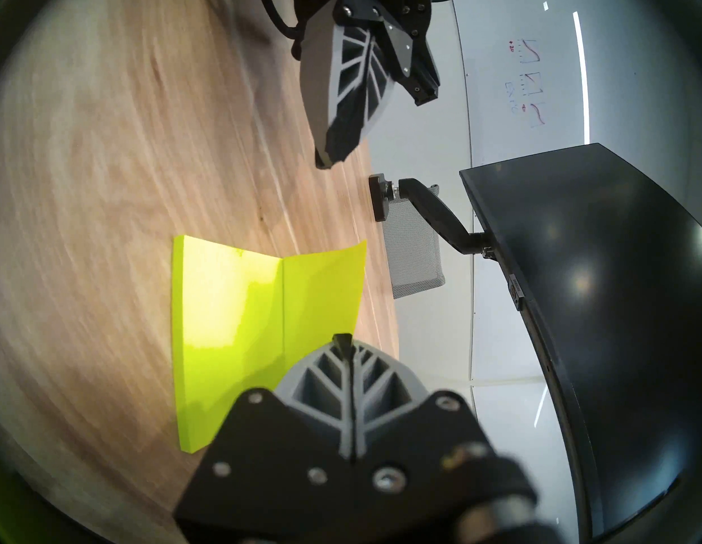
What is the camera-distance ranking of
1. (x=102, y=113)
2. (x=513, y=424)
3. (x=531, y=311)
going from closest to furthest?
1. (x=102, y=113)
2. (x=531, y=311)
3. (x=513, y=424)

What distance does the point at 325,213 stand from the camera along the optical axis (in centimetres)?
26.4

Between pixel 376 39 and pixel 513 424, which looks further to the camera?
pixel 513 424

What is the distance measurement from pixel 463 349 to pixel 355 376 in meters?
2.82

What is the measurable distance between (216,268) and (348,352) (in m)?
0.06

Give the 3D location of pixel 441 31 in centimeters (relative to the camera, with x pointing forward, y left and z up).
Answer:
(138.2, -53.4, 142.1)

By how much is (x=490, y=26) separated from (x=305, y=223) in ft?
6.47

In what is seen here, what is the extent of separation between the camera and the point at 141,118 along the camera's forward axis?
80mm

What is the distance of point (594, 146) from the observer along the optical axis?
54.1 centimetres

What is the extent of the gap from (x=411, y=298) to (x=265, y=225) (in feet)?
7.95

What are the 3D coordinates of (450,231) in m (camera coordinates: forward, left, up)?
(0.577, -0.214, 0.088)

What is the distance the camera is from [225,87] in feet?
0.42

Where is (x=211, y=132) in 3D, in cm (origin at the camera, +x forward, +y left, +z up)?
(11.6, 6.4, 6.4)

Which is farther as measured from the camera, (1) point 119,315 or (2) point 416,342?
(2) point 416,342

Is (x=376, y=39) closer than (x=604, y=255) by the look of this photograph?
Yes

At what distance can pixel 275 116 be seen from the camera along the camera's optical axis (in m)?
0.18

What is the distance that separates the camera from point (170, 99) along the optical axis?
9.2cm

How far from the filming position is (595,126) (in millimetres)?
1460

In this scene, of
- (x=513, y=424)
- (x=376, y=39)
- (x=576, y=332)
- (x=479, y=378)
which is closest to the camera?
(x=376, y=39)

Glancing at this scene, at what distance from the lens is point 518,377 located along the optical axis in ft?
8.57

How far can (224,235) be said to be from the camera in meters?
0.12

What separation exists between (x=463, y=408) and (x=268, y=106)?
19.6 cm

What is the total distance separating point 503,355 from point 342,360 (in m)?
2.91
